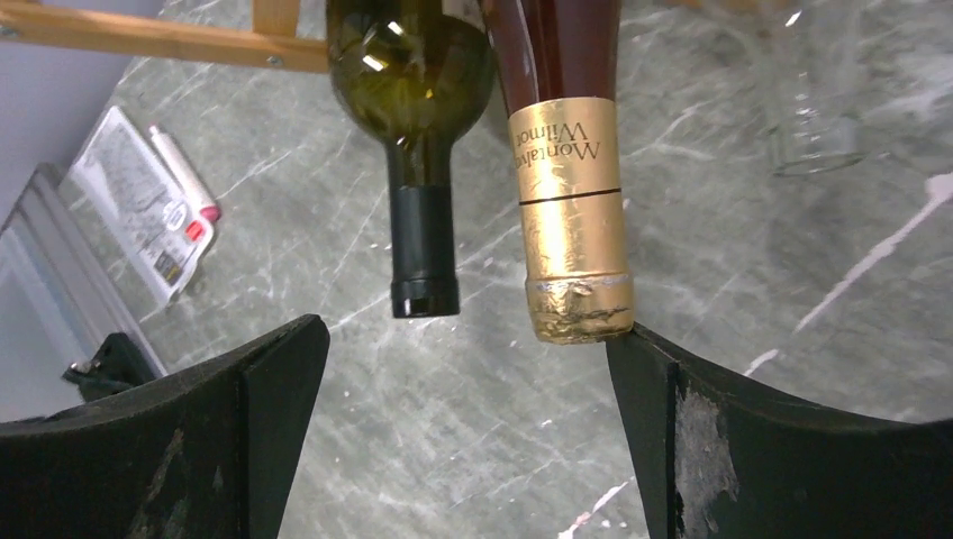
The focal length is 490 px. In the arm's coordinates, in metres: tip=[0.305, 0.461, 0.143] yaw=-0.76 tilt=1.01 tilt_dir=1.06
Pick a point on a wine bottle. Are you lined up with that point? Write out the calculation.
Wine bottle: pixel (568, 225)
Where the gripper would land if it went straight down: (562, 321)
Offset right in the picture ≈ 0.035 m
Offset up in the picture ≈ 0.027 m
Picture right, in the arm's axes = (cos(yaw), sin(yaw)) = (cos(-0.76), sin(-0.76)) = (0.725, -0.689)
Picture up, in the arm's axes = (-sin(yaw), cos(yaw)) = (0.689, 0.725)
Move = offset right · picture right + offset up · picture up = 0.035 · (0.725, -0.689) + 0.027 · (0.689, 0.725) = (0.044, -0.005) m
Target = tip + move = (0.305, 0.461) + (0.044, -0.005) = (0.349, 0.456) m
Distance to move = √(0.044² + (-0.005)²) = 0.044 m
Lined up (within 0.02 m)? 0.044 ≥ 0.02, so no
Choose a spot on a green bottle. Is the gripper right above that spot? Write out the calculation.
Green bottle: pixel (421, 146)
Where the gripper would land if it went straight down: (562, 321)
Offset right in the picture ≈ -0.038 m
Offset up in the picture ≈ 0.075 m
Picture right, in the arm's axes = (cos(yaw), sin(yaw)) = (cos(-0.76), sin(-0.76)) = (0.725, -0.689)
Picture up, in the arm's axes = (-sin(yaw), cos(yaw)) = (0.689, 0.725)
Move = offset right · picture right + offset up · picture up = -0.038 · (0.725, -0.689) + 0.075 · (0.689, 0.725) = (0.024, 0.081) m
Target = tip + move = (0.305, 0.461) + (0.024, 0.081) = (0.329, 0.542) m
Distance to move = √(0.024² + 0.081²) = 0.084 m
Lined up (within 0.02 m)? 0.084 ≥ 0.02, so no
